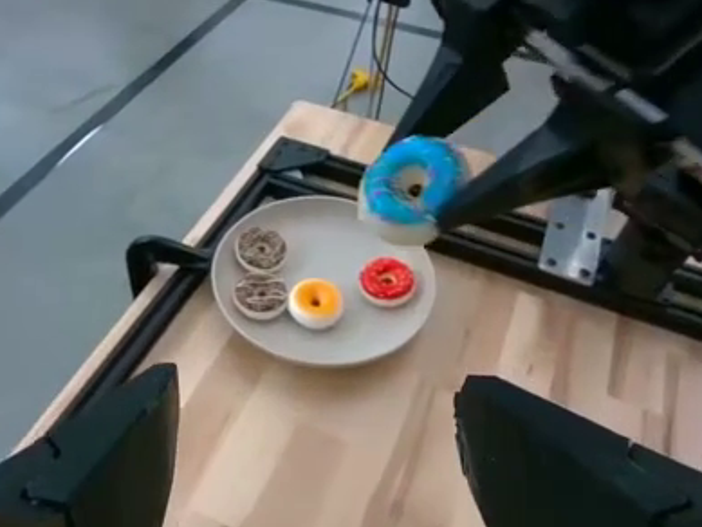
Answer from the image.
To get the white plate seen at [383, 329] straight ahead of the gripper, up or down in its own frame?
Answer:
It's down in the gripper's frame.
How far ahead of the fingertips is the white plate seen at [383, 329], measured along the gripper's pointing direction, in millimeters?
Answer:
That'd be 366 mm.
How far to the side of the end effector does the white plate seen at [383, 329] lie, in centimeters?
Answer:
It comes to 8.6 cm to the right.
